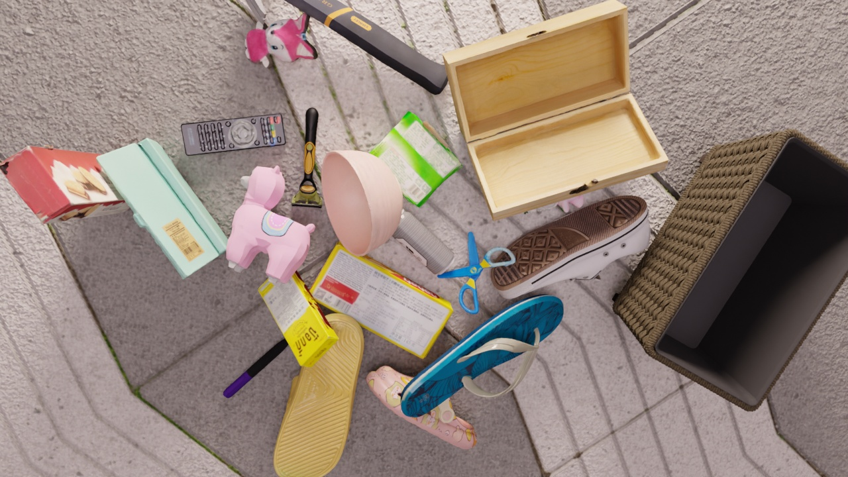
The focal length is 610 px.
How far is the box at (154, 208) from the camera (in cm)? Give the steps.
Edge pixels: (119, 148), (204, 266)
Physical span across the view ≈ 19.7 cm
Apparent span = √((204 − 119)² + (266 − 148)²) = 145 px
Distance = focal length × physical span ÷ apparent span = 610 × 19.7 ÷ 145 = 82.9 cm
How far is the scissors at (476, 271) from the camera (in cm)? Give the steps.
Edge pixels: (506, 248), (462, 308)
Physical span across the view ≈ 11.1 cm
Apparent span = √((506 − 462)² + (308 − 248)²) = 74 px
Distance = focal length × physical span ÷ apparent span = 610 × 11.1 ÷ 74 = 91.5 cm
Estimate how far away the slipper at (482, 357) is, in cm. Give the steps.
Edge pixels: (401, 403), (562, 303)
Physical span across the view ≈ 27.1 cm
Apparent span = √((562 − 401)² + (403 − 303)²) = 190 px
Distance = focal length × physical span ÷ apparent span = 610 × 27.1 ÷ 190 = 87.0 cm
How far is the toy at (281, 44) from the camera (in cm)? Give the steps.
Edge pixels: (246, 56), (310, 43)
Physical span across the view ≈ 9.1 cm
Apparent span = √((310 − 246)² + (56 − 43)²) = 65 px
Distance = focal length × physical span ÷ apparent span = 610 × 9.1 ÷ 65 = 85.4 cm
